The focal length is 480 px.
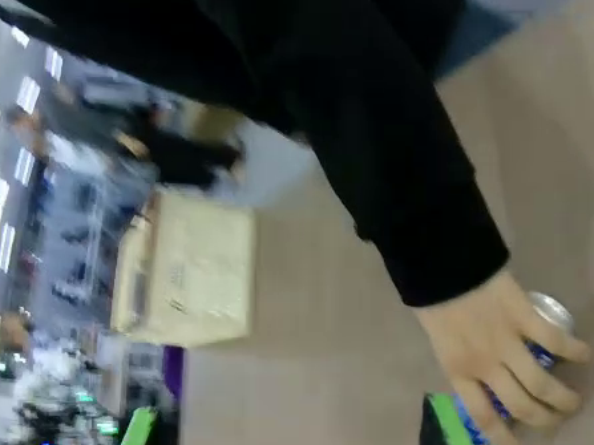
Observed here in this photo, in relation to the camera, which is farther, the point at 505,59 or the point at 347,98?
the point at 505,59

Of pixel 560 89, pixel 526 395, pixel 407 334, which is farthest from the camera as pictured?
pixel 407 334

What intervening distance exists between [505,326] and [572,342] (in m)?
0.05

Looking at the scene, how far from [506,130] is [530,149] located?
4.0cm

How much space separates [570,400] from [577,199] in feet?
0.53

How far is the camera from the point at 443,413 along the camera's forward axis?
4.65 inches

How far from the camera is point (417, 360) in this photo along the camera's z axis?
0.50 meters

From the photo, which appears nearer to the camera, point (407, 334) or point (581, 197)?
point (581, 197)

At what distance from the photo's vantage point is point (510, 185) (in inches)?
16.92

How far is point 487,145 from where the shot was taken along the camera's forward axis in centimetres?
46.7

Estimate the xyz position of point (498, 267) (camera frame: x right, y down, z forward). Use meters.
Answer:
(0.136, 0.028, 0.305)

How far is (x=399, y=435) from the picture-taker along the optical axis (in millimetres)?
495

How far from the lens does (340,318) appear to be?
66.6 centimetres

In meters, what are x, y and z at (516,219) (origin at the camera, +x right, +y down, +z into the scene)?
(0.202, -0.005, 0.416)

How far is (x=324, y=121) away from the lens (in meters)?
0.31

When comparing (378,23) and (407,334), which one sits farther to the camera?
(407,334)

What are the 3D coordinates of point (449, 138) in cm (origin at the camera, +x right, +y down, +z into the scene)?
(10.1, -5.6, 30.8)

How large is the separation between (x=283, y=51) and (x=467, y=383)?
0.26 m

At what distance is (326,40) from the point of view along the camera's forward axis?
30.1 centimetres

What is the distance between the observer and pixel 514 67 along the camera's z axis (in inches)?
17.28

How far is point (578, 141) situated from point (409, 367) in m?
0.29

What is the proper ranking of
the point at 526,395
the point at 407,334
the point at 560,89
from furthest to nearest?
the point at 407,334 → the point at 560,89 → the point at 526,395

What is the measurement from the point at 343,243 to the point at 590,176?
0.40m
